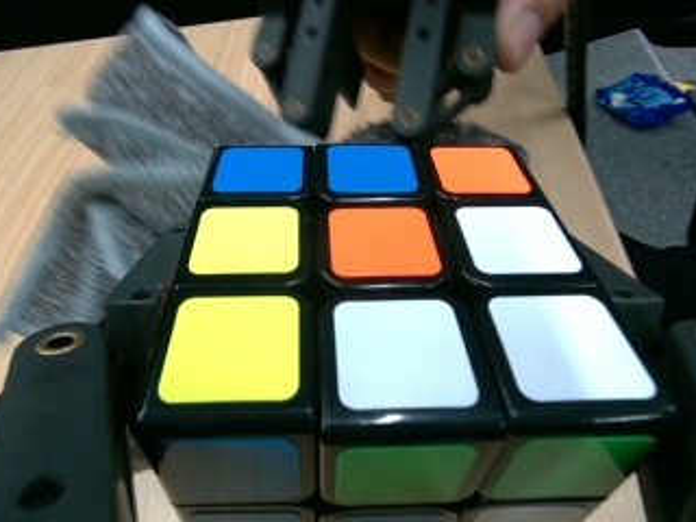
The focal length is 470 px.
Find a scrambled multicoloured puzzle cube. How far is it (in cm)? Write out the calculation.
Pixel: (401, 377)
Edges: (162, 332), (623, 332)
Apparent size = 623 − 162 = 461 px
Physical size ≈ 6.5 cm
Depth = focal length × physical size ÷ apparent size = 470 × 6.5 ÷ 461 = 6.6 cm
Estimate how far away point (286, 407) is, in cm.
5.8
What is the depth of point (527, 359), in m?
0.063
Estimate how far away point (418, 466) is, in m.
0.062
